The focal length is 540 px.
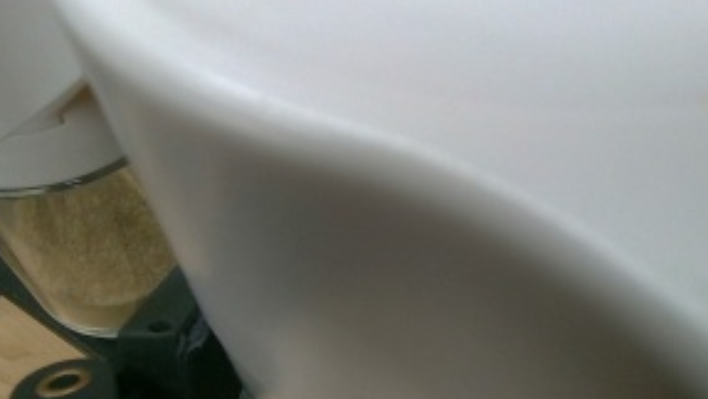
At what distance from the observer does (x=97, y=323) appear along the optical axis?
0.166 m

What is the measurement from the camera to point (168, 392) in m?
0.072

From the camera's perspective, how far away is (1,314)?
16.43 inches

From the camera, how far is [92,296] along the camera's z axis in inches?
6.01

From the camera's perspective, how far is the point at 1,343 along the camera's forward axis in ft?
1.317

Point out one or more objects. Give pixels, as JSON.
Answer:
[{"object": "white lid", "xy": [536, 181]}]

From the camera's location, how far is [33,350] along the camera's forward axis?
0.399m
